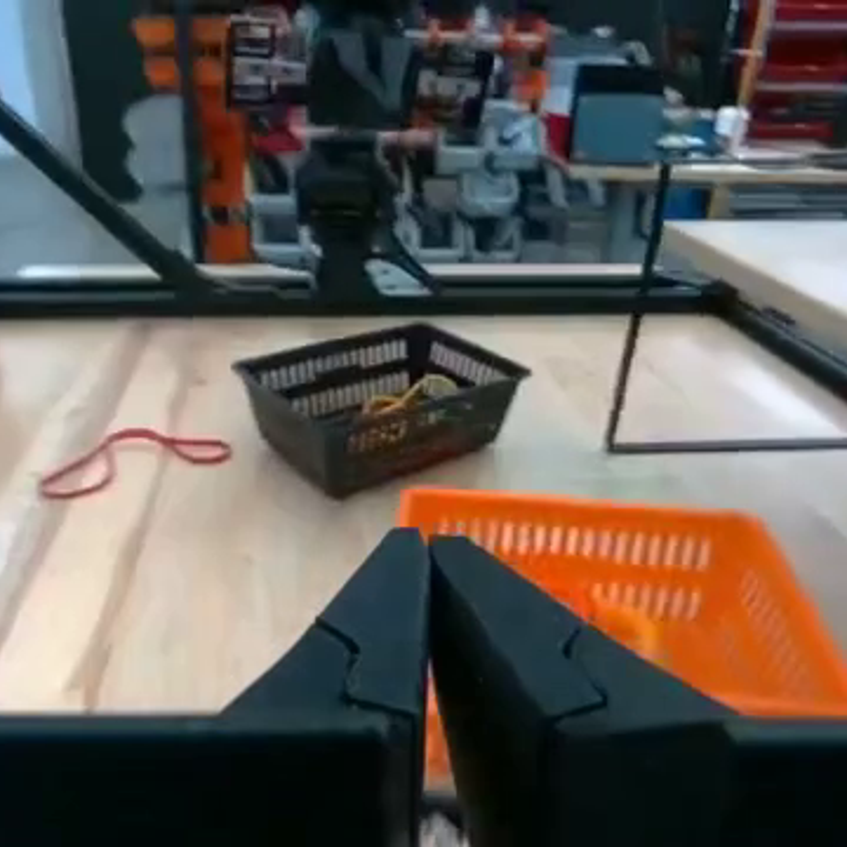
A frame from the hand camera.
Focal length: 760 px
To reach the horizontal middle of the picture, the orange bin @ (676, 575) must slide left.
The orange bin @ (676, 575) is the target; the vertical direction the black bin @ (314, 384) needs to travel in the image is down.
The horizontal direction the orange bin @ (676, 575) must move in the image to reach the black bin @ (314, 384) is left.
